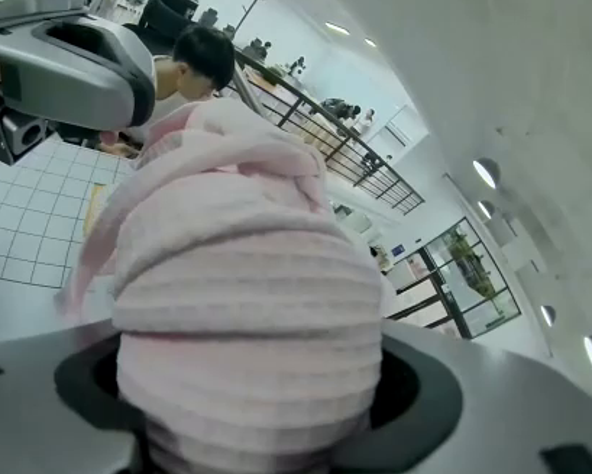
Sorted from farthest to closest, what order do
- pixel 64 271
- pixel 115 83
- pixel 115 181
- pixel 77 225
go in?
pixel 115 181 → pixel 77 225 → pixel 64 271 → pixel 115 83

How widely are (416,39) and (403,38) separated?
18.9 centimetres

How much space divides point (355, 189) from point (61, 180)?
503.6cm

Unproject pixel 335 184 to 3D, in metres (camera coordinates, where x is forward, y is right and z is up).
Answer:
(4.167, 0.775, 0.995)

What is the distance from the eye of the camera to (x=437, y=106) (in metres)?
3.24

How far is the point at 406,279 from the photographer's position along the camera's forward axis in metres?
7.46

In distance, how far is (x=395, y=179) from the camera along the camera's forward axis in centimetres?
528.4

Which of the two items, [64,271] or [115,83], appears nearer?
[115,83]

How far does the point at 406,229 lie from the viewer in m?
6.99

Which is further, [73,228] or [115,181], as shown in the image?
[115,181]

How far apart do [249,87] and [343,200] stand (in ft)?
12.83

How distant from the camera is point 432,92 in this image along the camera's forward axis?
2910 mm

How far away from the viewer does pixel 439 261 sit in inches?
269.41

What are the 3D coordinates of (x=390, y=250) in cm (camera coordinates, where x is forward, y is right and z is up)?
(742.2, 322.4, -48.4)

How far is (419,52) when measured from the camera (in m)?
2.21

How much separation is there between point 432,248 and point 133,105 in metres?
8.40

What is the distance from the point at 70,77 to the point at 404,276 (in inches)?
335.89

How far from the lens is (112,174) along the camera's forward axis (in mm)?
488

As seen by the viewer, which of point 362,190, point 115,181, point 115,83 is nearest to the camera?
point 115,83

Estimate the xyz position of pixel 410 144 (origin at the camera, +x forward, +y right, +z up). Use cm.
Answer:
(456.6, 269.4, 202.6)

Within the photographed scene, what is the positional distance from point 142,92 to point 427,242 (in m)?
8.12

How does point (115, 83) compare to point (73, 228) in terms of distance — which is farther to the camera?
point (73, 228)

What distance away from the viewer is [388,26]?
1887mm
